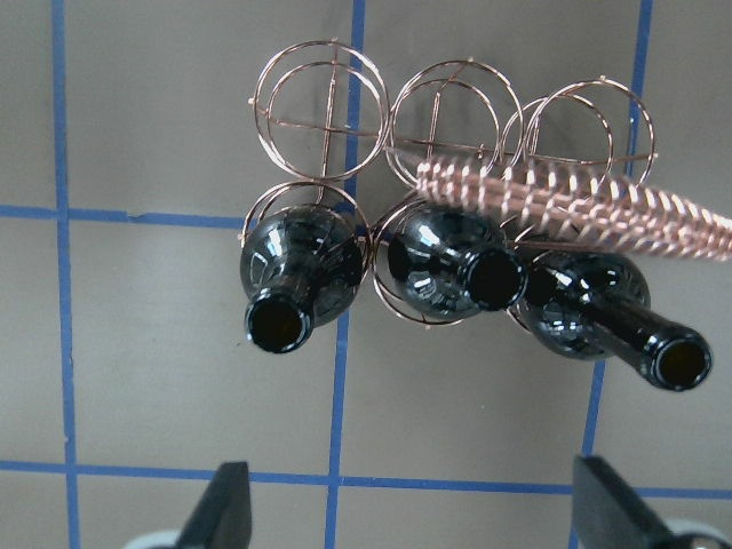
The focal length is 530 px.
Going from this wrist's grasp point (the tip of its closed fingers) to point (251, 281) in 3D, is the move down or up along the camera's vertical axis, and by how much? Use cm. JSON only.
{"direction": "up", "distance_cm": 5.4}

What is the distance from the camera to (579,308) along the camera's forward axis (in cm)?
28.2

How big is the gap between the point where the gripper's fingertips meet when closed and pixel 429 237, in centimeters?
14.9

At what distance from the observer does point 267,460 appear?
495 millimetres

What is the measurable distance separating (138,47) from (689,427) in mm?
596

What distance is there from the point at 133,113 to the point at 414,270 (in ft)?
0.970

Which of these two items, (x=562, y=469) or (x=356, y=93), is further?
(x=562, y=469)

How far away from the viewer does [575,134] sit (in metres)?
0.450

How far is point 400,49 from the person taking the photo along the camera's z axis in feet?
1.427

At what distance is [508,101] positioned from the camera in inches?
17.45

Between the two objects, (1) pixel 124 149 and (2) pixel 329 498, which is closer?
(1) pixel 124 149

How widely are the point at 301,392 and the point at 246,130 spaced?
23.6 cm

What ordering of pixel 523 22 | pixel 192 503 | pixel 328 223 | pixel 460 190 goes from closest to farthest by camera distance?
1. pixel 460 190
2. pixel 328 223
3. pixel 523 22
4. pixel 192 503

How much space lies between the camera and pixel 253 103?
0.429 meters

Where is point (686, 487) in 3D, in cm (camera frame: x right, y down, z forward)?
(30.6, 21.1, 51.1)

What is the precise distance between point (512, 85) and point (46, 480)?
0.553 meters

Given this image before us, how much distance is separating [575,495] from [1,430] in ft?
1.737

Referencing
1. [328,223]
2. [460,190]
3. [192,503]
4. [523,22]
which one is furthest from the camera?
[192,503]

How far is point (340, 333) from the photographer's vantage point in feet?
1.559

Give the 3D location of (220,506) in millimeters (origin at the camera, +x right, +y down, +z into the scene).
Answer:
(-34, 53, 119)

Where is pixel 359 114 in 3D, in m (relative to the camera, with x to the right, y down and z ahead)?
(-0.011, -0.131, 0.443)

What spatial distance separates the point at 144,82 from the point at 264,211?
14.3 centimetres

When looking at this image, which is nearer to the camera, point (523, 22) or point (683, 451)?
point (523, 22)

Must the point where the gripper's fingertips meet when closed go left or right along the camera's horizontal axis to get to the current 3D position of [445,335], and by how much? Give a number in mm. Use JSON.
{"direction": "right", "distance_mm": 55}

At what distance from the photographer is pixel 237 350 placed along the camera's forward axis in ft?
1.561

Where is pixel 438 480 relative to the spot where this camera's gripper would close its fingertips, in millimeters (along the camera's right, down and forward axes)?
(52, 140, 343)

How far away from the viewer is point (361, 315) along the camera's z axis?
47.3 cm
